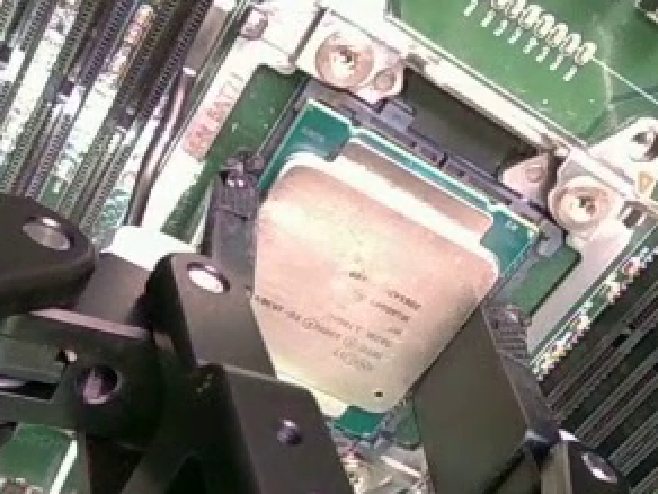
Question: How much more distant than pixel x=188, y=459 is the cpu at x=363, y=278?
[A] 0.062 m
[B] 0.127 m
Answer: A

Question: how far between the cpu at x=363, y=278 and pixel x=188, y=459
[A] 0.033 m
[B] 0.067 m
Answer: B

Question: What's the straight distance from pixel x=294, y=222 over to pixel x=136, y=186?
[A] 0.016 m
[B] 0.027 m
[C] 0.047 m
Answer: B

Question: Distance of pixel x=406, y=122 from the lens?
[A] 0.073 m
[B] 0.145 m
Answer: B

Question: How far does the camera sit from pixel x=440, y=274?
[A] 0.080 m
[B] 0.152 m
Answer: B

